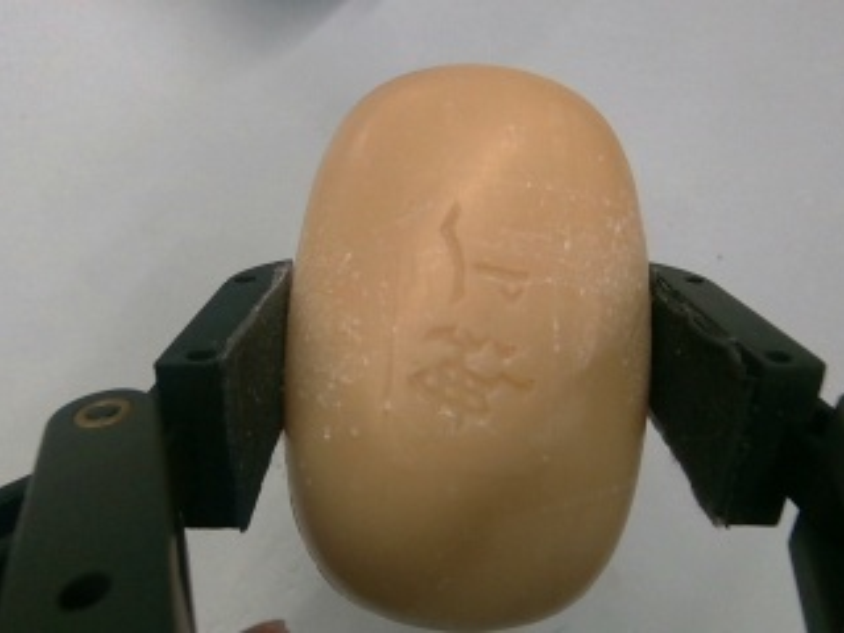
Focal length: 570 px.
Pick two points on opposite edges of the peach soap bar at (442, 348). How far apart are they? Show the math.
Real size: about 5.6 cm
Edge pixels: (288, 348), (647, 348)
Apparent size = 647 - 288 = 359 px
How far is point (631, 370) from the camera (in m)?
0.09
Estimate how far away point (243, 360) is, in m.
0.08
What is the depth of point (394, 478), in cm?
7.7
